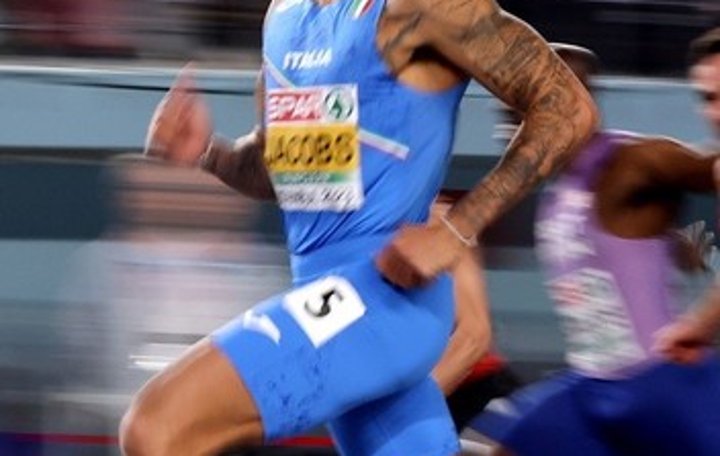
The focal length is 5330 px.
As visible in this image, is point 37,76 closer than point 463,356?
No

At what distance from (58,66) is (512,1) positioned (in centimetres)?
266

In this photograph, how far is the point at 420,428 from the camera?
1087 cm

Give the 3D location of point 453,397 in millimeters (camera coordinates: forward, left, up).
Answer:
(18367, -321, -585)

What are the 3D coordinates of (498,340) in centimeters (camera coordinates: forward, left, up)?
(2990, -77, -63)

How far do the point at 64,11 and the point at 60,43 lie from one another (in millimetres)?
182

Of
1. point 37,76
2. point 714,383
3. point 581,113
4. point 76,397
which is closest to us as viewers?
point 581,113

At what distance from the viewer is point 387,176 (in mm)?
10746

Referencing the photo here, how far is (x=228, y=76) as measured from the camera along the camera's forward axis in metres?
28.1

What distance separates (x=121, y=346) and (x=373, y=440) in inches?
209

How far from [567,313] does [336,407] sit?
347cm

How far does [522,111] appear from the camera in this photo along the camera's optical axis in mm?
10654

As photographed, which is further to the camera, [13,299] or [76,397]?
[13,299]

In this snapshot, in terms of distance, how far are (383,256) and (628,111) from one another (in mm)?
17907

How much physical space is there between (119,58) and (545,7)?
239 cm

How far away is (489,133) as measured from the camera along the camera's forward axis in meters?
29.3

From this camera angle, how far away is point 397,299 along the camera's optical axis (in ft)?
35.1

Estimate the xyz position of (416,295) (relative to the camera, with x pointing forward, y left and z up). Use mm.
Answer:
(10788, -114, -137)

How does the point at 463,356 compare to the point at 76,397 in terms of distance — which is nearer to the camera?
the point at 463,356

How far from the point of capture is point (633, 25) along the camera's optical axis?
92.0ft

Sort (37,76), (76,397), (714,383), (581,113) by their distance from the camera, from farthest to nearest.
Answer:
1. (37,76)
2. (76,397)
3. (714,383)
4. (581,113)

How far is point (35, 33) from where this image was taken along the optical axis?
92.5ft

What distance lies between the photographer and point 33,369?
29275 mm
